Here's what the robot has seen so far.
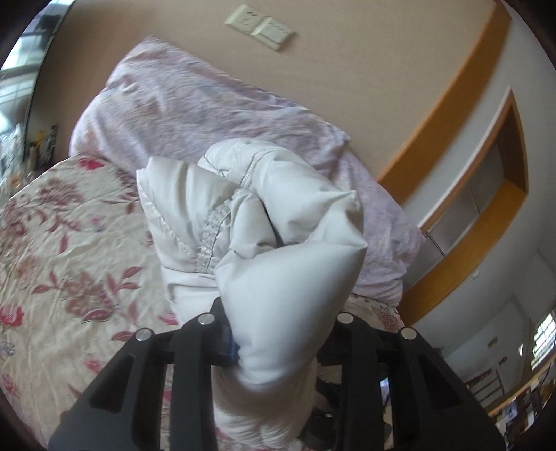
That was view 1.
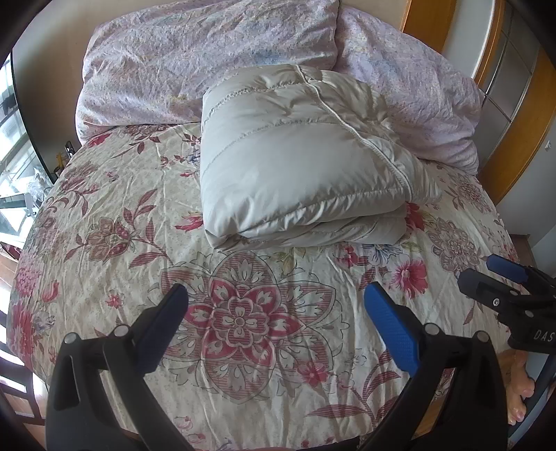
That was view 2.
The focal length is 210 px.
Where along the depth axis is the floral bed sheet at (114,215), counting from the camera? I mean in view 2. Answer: Estimated at 235 mm.
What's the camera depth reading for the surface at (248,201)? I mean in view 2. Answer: Roughly 172 mm.
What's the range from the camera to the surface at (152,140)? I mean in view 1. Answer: It's roughly 365 mm from the lens.
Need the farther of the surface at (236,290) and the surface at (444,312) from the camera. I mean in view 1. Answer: The surface at (444,312) is further away.
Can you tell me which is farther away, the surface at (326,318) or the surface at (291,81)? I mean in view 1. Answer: The surface at (291,81) sits farther back.
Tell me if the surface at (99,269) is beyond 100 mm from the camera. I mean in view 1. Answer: Yep
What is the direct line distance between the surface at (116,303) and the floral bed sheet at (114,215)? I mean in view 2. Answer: Best guess: 129 mm.
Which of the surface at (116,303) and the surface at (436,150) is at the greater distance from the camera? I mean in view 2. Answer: The surface at (436,150) is farther.
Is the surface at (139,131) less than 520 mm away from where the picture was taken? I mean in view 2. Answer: Yep
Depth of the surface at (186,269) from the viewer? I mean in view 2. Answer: Estimated at 212 mm.
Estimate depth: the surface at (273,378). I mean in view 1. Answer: That's 62 mm.
